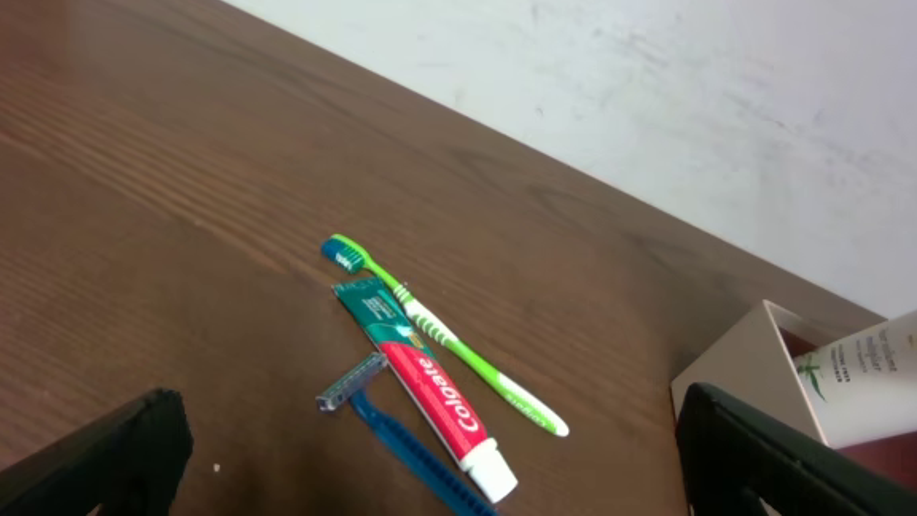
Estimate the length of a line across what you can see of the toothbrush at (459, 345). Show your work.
Real span ~ 18.4 cm
Edges: (327, 239), (567, 431)
Span in pixels = sqrt((567 - 327)**2 + (431 - 239)**2) = 307 px
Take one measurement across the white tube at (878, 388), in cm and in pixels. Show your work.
Real span ~ 5.2 cm
Edges: (859, 333), (895, 435)
Span in pixels = sqrt((895 - 859)**2 + (435 - 333)**2) = 108 px
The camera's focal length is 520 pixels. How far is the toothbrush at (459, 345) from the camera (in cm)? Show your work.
Depth = focal length * real span / span in pixels = 520 * 18.4 / 307 = 31.2 cm
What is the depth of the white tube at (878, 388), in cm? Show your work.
Depth = focal length * real span / span in pixels = 520 * 5.2 / 108 = 25.0 cm
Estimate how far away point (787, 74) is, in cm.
49.8
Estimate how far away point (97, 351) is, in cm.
23.4
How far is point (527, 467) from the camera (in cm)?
27.2
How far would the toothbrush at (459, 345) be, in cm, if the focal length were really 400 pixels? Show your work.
Depth = focal length * real span / span in pixels = 400 * 18.4 / 307 = 24.0 cm
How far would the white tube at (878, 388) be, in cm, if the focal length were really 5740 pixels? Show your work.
Depth = focal length * real span / span in pixels = 5740 * 5.2 / 108 = 276.4 cm
